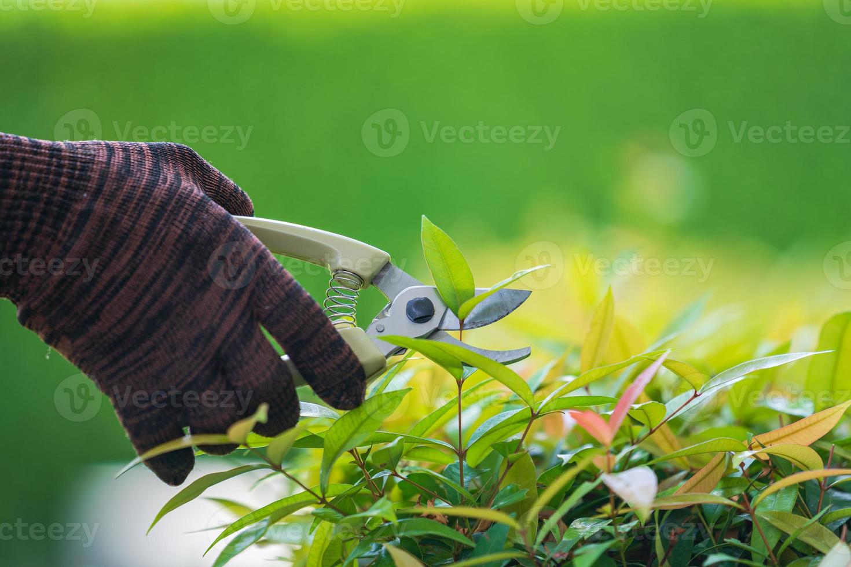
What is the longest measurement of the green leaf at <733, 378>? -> I'd say 59 millimeters.
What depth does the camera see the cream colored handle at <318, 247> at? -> It's about 361 millimeters away.
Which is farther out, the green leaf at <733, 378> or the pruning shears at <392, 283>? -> I'd go with the pruning shears.
